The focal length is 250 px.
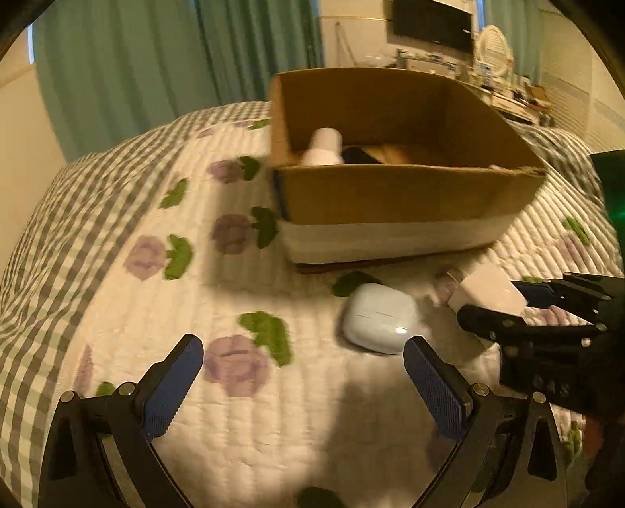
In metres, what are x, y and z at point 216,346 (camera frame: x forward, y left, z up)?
(0.140, 0.061, -0.058)

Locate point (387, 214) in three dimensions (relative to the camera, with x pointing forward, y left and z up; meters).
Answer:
(0.143, -0.045, 0.024)

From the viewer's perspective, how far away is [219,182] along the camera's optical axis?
25.0 centimetres

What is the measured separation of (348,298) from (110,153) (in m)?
0.396

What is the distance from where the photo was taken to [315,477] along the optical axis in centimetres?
9.2

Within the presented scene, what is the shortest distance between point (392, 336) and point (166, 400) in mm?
135

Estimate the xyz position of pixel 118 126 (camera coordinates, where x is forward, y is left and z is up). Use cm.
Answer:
(72.1, 85.1, 59.0)

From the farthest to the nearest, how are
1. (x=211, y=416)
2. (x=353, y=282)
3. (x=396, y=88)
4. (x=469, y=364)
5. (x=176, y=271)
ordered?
1. (x=396, y=88)
2. (x=353, y=282)
3. (x=176, y=271)
4. (x=469, y=364)
5. (x=211, y=416)

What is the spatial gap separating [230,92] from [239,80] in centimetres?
13.1

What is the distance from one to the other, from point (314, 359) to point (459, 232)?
0.469ft

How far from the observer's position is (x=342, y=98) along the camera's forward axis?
24.4 centimetres

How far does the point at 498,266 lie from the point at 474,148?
13.4 centimetres

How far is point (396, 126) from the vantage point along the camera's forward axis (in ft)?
0.912

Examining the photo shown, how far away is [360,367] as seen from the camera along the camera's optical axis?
147 millimetres

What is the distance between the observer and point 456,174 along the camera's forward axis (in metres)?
0.117

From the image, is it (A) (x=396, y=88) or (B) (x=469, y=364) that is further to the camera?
(A) (x=396, y=88)

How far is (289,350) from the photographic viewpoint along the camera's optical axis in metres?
0.151

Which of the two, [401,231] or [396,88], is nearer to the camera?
[401,231]

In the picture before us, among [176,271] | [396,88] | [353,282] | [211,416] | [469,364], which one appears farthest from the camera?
[396,88]

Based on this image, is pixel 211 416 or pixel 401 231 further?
pixel 401 231

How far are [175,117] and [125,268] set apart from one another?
1.430 m

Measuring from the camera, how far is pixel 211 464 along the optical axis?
0.277 ft

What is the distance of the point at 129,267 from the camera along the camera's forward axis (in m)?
0.144
